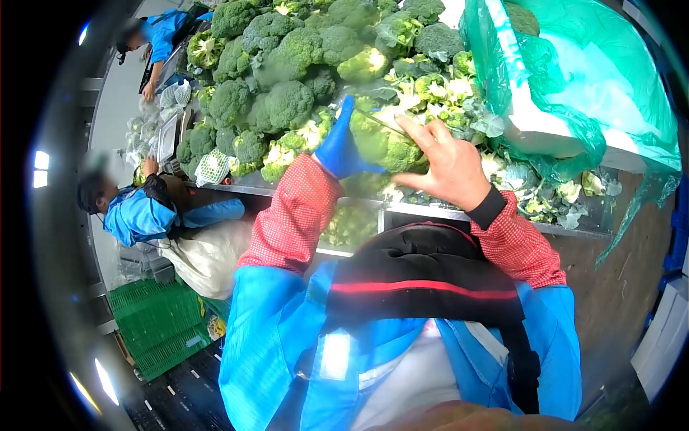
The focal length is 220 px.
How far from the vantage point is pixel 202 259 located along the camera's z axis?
2.973 feet

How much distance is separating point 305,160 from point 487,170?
0.36 m

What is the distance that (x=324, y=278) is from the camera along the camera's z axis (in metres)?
0.27

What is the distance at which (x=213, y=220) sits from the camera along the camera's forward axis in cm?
96.2

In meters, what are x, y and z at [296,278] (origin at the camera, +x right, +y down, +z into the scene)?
(-0.104, 0.093, 0.298)

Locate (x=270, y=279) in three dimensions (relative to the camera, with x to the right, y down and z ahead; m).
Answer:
(-0.127, 0.085, 0.257)

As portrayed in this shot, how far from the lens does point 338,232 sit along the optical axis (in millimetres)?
1311

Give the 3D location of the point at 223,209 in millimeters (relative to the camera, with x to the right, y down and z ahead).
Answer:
(-760, -24, 974)

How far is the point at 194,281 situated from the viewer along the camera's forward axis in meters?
0.88

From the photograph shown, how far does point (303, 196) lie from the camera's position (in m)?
0.32

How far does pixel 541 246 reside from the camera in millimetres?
236

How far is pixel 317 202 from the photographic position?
1.050ft

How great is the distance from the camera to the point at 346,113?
0.30m

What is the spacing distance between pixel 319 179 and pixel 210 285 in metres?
1.04

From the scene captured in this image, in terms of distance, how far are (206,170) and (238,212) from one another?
1.535 ft
